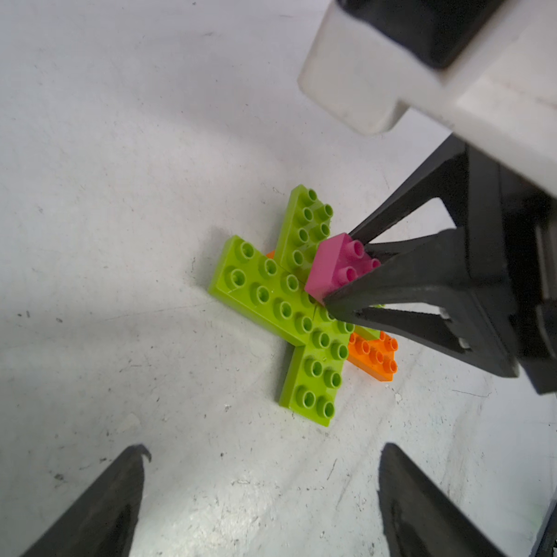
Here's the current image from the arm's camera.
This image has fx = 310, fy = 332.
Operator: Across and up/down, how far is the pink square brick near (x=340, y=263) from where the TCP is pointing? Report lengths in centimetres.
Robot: right by 4.9 cm and up by 2.1 cm
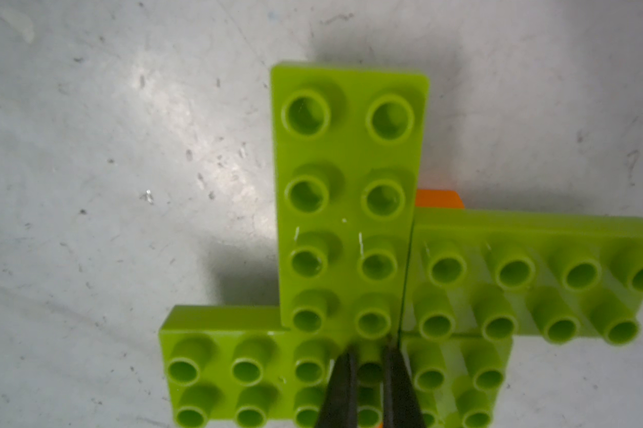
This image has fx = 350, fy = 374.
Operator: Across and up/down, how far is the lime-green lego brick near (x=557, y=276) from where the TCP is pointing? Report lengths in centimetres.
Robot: right by 4.3 cm and up by 3.2 cm
